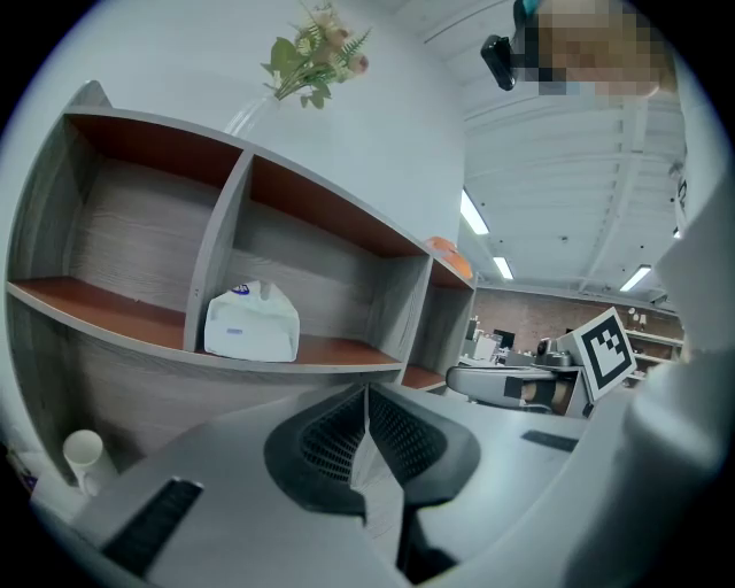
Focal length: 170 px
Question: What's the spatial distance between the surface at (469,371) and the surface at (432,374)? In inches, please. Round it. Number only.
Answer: 14

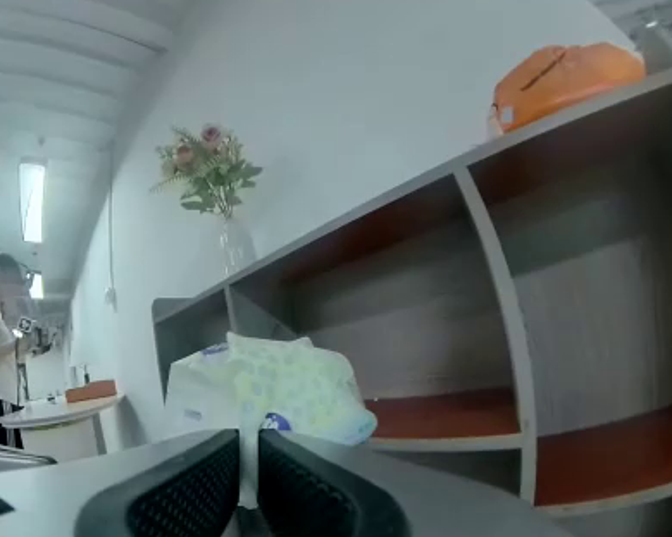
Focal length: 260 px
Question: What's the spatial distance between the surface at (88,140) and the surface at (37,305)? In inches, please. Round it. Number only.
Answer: 113

